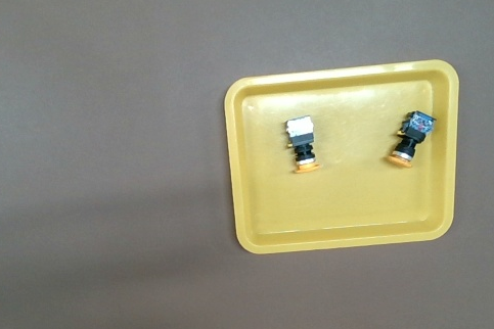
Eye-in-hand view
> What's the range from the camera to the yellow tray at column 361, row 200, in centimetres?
62.3
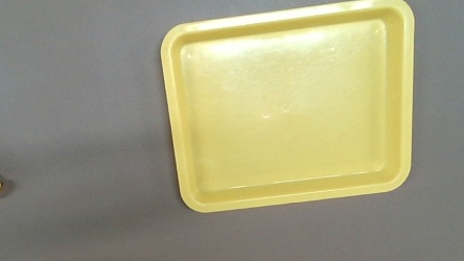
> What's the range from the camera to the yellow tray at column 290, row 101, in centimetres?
57.6
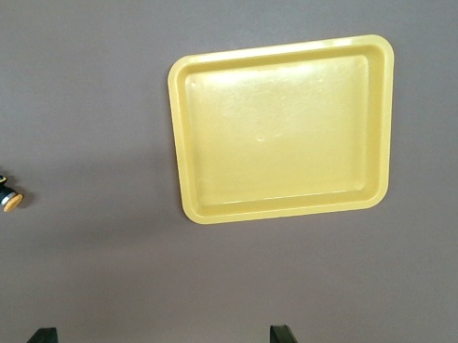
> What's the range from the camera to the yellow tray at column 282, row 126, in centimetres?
57.6
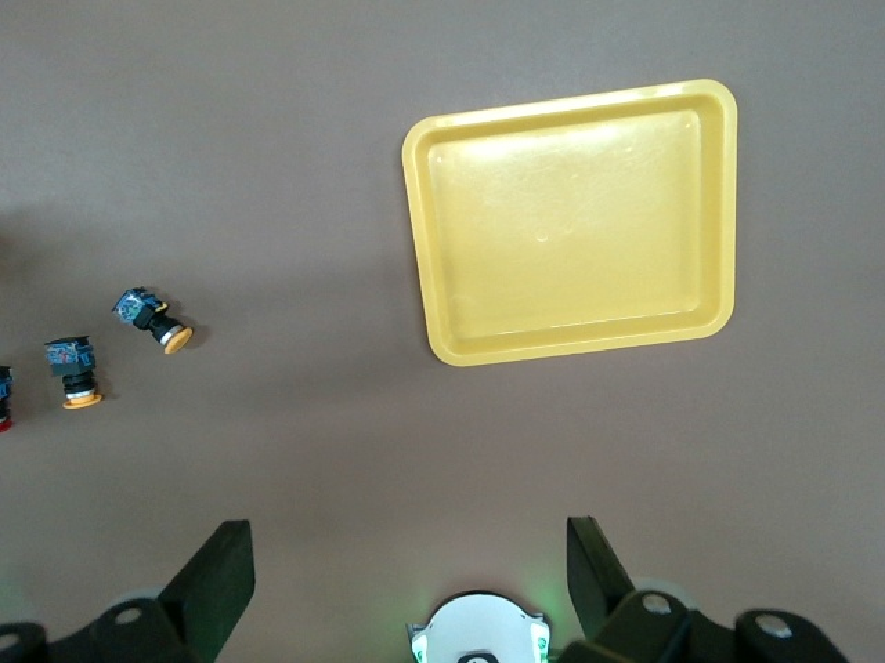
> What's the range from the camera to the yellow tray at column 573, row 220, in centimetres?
57.6
